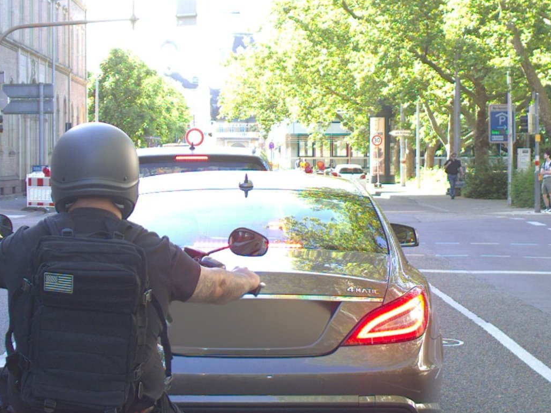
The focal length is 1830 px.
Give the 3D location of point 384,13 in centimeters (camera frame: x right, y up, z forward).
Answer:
(427, 756, 7201)

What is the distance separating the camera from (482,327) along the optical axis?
1650 cm

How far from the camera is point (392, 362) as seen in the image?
26.3ft

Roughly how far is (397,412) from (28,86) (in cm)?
5774

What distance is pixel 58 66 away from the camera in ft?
259

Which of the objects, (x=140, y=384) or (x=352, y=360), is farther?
(x=352, y=360)

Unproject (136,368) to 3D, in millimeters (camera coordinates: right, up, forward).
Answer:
(-364, -423, 4790)

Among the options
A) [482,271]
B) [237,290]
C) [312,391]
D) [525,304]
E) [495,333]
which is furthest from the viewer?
[482,271]

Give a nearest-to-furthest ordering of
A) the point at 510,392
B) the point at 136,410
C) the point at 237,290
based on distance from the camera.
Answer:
1. the point at 136,410
2. the point at 237,290
3. the point at 510,392

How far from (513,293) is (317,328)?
13207mm

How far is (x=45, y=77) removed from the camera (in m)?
73.7

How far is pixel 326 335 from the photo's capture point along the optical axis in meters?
7.96

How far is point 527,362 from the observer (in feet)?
45.1

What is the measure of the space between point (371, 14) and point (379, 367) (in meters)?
69.2

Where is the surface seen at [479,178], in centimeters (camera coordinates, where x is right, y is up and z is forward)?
(823, 112, 7373)

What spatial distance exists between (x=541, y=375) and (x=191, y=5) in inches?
1554

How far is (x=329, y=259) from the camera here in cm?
811

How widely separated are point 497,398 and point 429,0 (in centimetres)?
6040

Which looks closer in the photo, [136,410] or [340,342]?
[136,410]

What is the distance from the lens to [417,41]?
73.4 m

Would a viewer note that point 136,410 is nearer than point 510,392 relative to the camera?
Yes

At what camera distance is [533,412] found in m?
11.0

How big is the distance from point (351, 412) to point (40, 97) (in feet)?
189
